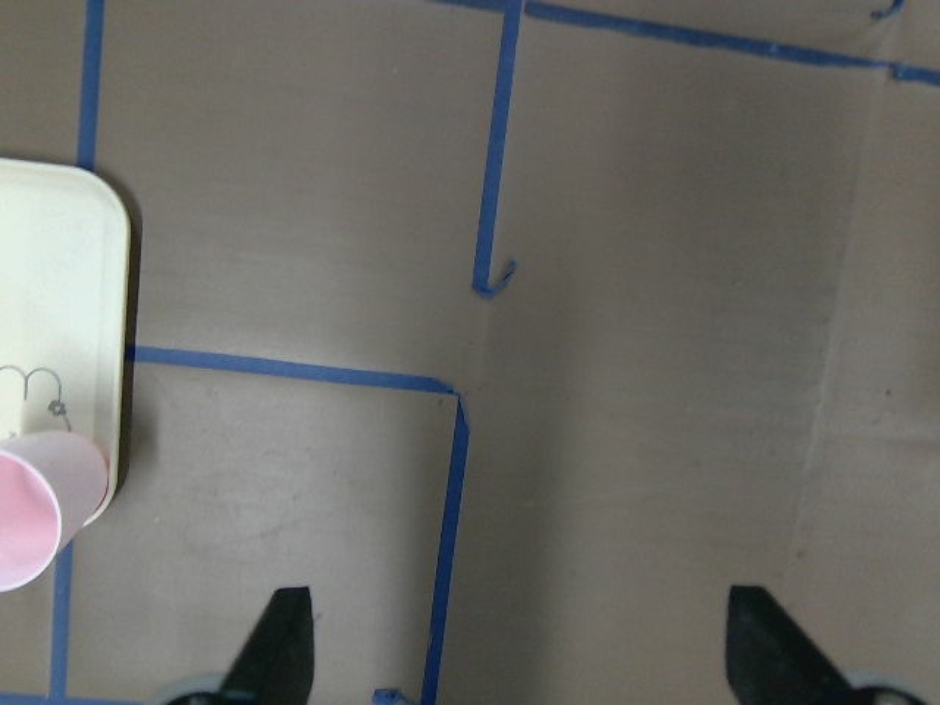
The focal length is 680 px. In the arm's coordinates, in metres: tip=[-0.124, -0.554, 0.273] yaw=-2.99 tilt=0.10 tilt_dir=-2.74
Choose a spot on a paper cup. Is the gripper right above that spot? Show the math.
Paper cup: at (53, 470)
Spot straight below the gripper: (455, 406)
Offset right in the picture ≈ -0.215 m
Offset up in the picture ≈ -0.014 m
Picture right, in the arm's axes = (cos(yaw), sin(yaw)) = (cos(-2.99), sin(-2.99)) = (-0.989, -0.151)
Picture up, in the arm's axes = (-sin(yaw), cos(yaw)) = (0.151, -0.989)
Move = offset right * picture right + offset up * picture up = -0.215 * (-0.989, -0.151) + (-0.014) * (0.151, -0.989) = (0.211, 0.046) m
Goal = tip + move = (-0.124, -0.554) + (0.211, 0.046) = (0.087, -0.508) m
Length of the move = sqrt(0.211^2 + 0.046^2) = 0.216 m
Lined up (within 0.02 m)? 0.216 >= 0.02, so no
